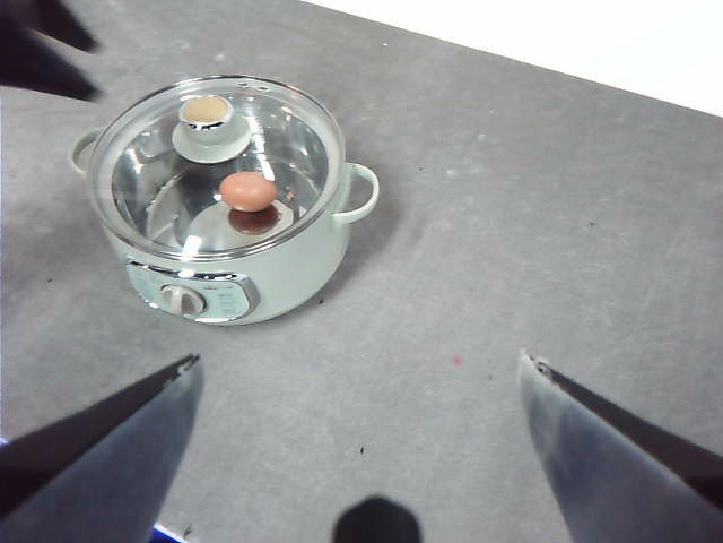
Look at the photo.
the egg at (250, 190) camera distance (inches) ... 19.5
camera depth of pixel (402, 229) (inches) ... 24.3
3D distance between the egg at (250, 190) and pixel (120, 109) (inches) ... 13.7
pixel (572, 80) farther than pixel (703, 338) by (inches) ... 9.0
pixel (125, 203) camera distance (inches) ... 19.5
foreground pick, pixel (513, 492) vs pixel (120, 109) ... pixel (513, 492)
